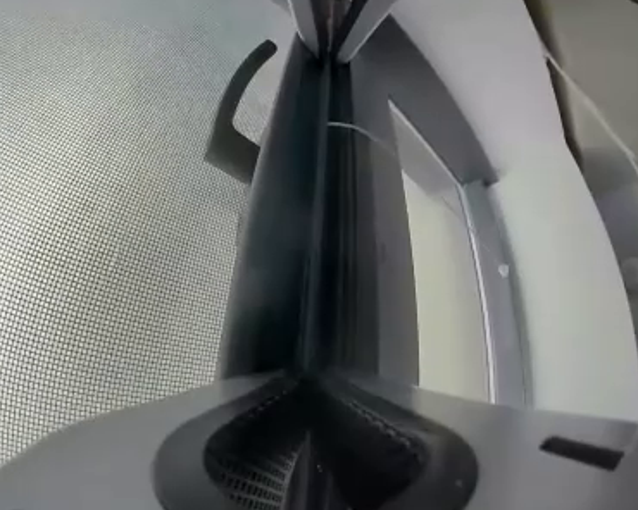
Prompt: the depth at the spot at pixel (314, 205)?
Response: Approximately 0.137 meters.

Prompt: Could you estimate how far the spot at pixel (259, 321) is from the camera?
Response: Approximately 0.110 meters.

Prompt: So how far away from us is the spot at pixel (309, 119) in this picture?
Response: Approximately 0.149 meters.

